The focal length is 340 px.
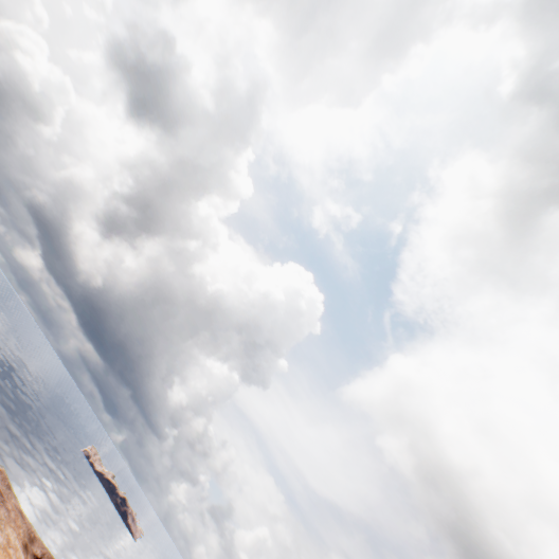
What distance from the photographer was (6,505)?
32.0 metres

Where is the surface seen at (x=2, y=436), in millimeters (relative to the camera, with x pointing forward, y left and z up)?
(74247, 60741, -34282)

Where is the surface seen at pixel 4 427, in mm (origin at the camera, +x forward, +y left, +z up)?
(78730, 63973, -34167)

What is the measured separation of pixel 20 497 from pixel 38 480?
16.8 meters

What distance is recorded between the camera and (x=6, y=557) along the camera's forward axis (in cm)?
2756

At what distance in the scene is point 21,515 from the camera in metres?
36.7

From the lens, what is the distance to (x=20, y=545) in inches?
1260

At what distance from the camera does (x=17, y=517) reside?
3422cm

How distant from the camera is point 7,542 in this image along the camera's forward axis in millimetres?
28875

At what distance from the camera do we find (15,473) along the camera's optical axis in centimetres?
6948

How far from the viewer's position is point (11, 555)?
1122 inches

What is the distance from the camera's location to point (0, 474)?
34518 millimetres

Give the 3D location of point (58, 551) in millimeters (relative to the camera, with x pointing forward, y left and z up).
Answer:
(68322, 43838, -53724)
